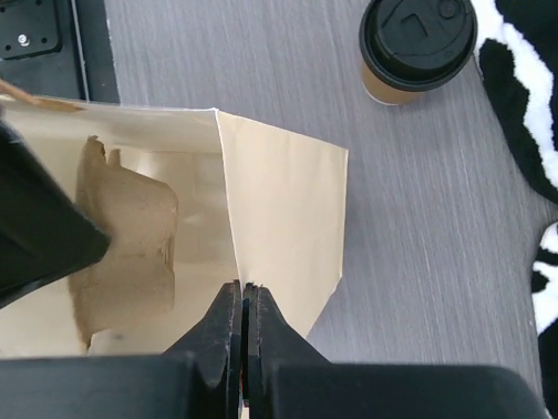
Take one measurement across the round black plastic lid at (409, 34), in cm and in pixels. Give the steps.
Real size ≈ 8.6 cm
Edges: (361, 34), (475, 34)
Size in the image = 475 − 361 = 114 px
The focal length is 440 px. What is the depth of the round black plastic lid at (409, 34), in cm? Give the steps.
Depth = focal length × real size / size in the image = 440 × 8.6 / 114 = 33.2 cm
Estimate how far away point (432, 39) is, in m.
0.322
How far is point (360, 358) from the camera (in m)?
0.433
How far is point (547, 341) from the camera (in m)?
0.410
